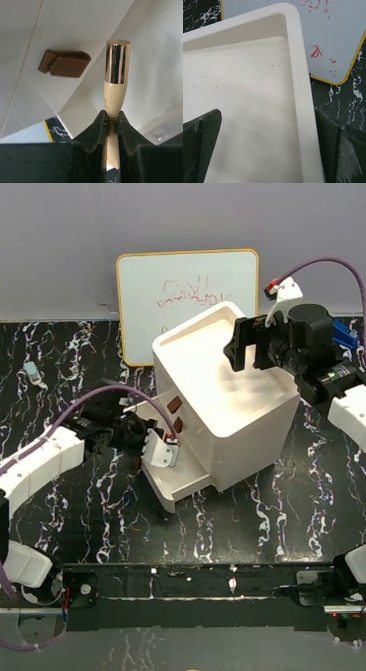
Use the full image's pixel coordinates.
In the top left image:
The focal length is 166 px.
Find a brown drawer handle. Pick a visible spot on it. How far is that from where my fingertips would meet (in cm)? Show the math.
Where the fingertips would meet: pixel (112, 112), depth: about 14.9 cm
Brown drawer handle: pixel (65, 63), depth: about 11.9 cm
Ahead = object depth - fingertip depth = 11.9 - 14.9 = -3.0 cm
Right of the fingertips: about -3.4 cm
Down from the fingertips: about -3.9 cm
Total distance = sqrt(ahead^2 + right^2 + down^2) = sqrt((-3.0)^2 + (-3.4)^2 + (-3.9)^2) = 6.0 cm
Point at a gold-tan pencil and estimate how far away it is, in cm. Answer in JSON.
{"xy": [116, 72], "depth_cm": 10.7}
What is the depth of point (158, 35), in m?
0.201
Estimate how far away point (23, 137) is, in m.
0.352
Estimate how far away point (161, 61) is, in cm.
20.7
